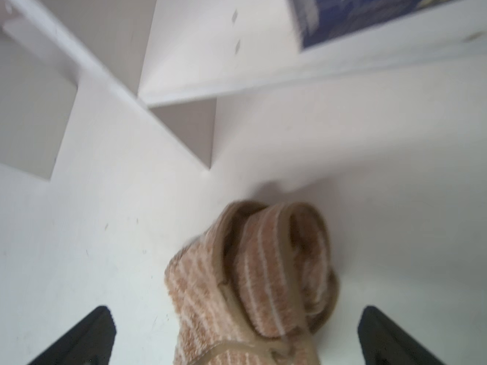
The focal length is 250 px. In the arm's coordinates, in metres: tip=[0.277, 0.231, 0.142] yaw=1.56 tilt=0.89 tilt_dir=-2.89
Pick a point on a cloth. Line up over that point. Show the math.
Cloth: at (248, 296)
Where the gripper would land: (270, 307)
Error right in the image ≈ -0.015 m
Error up in the image ≈ 0.006 m
Image right, in the arm's axes = (cos(yaw), sin(yaw)) = (cos(1.56), sin(1.56)) = (0.011, 1.000)
Image up, in the arm's axes = (-sin(yaw), cos(yaw)) = (-1.000, 0.011)
Move = error right × image right + error up × image up = -0.015 × (0.011, 1.000) + 0.006 × (-1.000, 0.011) = (-0.006, -0.015) m
New position = tip + move = (0.277, 0.231) + (-0.006, -0.015) = (0.271, 0.216) m
Length of the move = √((-0.006)² + (-0.015)²) = 0.016 m
Already lined up (within 0.02 m)? 0.016 < 0.02, so yes
